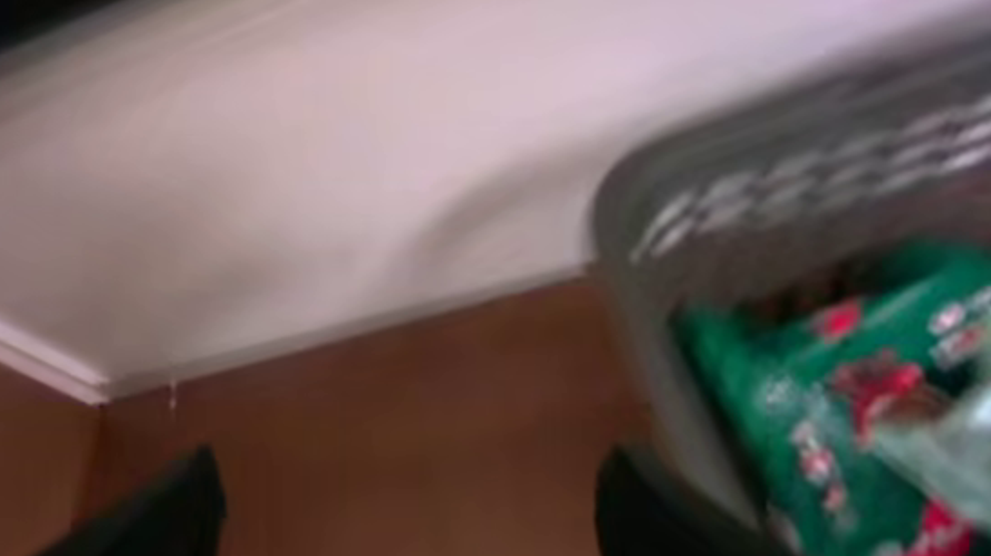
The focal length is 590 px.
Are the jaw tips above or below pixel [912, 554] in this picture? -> above
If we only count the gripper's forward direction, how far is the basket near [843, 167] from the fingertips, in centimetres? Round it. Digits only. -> 26
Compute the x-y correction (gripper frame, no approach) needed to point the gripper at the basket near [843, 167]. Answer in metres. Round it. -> 0.25 to the right, then 0.03 down
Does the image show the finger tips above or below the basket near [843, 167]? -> below
